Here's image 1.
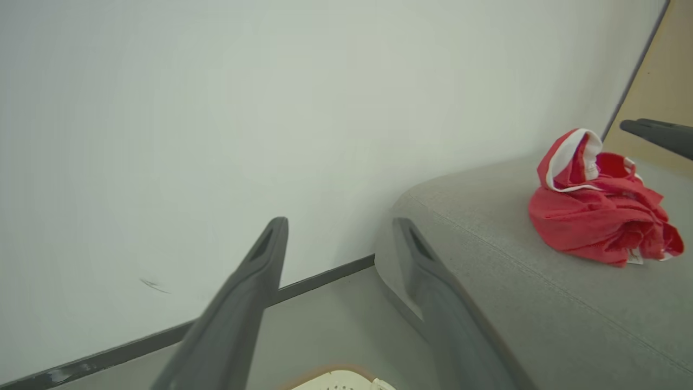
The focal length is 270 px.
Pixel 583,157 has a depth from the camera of 0.341 m.
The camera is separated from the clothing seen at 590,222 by 0.324 m.
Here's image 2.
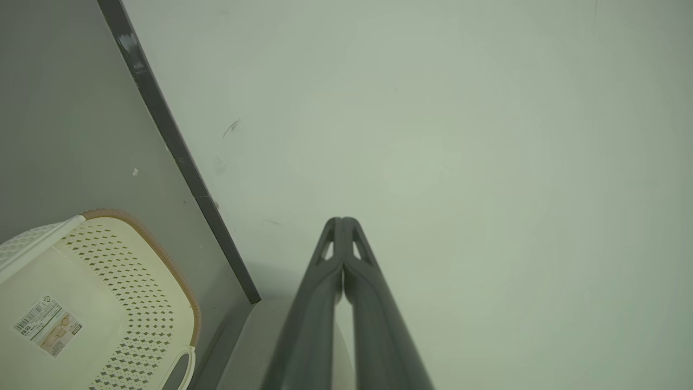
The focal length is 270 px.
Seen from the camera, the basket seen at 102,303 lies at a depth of 0.416 m.
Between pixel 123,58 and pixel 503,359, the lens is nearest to pixel 123,58.
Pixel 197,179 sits 0.641 m from the camera.
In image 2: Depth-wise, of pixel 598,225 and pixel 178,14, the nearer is pixel 178,14.
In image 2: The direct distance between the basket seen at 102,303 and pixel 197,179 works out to 0.312 m.
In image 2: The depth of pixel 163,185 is 0.575 m.
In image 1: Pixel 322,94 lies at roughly 0.482 m from the camera.
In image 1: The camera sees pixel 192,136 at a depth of 0.403 m.
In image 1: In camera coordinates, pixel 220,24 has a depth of 0.357 m.
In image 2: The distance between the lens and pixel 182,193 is 0.632 m.
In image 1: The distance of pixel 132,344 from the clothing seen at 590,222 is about 0.796 m.
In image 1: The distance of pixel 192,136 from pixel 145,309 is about 0.351 m.
